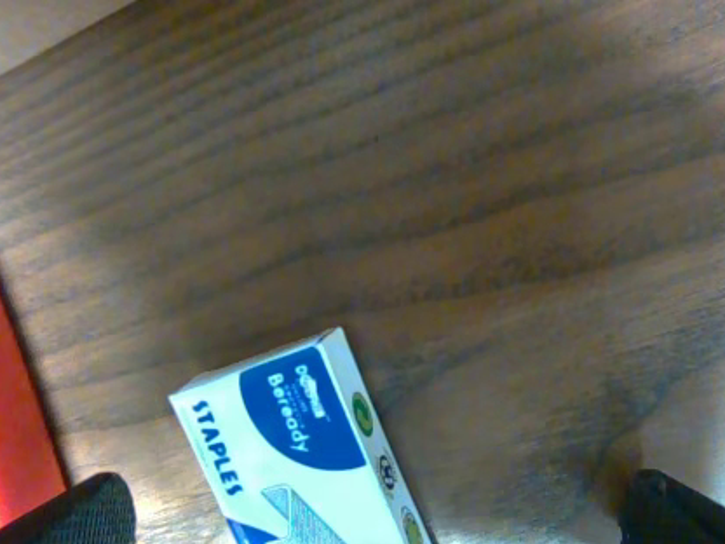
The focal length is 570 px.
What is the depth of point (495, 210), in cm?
9.2
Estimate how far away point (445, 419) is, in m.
0.101
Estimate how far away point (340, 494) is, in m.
0.090
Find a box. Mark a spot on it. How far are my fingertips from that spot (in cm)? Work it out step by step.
Where the fingertips would meet: at (371, 519), depth ≈ 9.5 cm
Box: at (279, 419), depth ≈ 9.0 cm
Ahead = object depth - fingertip depth = 9.0 - 9.5 = -0.5 cm
Right of the fingertips ≈ -1.5 cm
Down from the fingertips ≈ -1.8 cm
Distance = sqrt(ahead^2 + right^2 + down^2) = sqrt((-0.5)^2 + (-1.5)^2 + (-1.8)^2) = 2.4 cm
